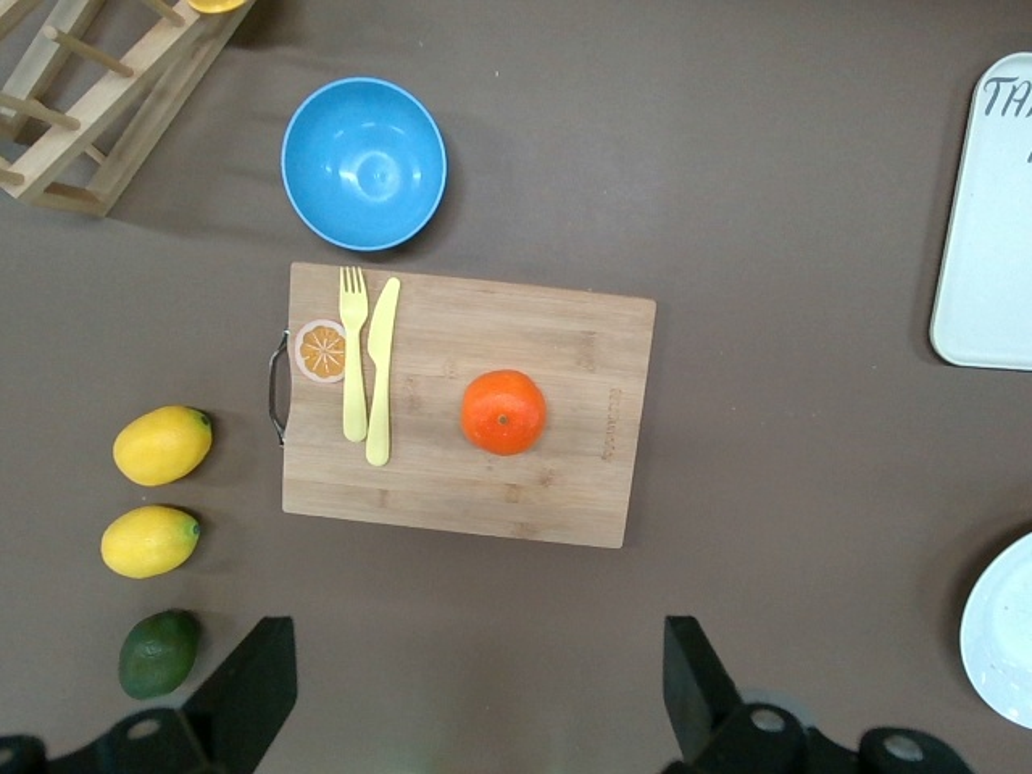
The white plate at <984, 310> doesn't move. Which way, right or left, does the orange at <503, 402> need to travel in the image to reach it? right
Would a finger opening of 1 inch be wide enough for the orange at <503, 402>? no
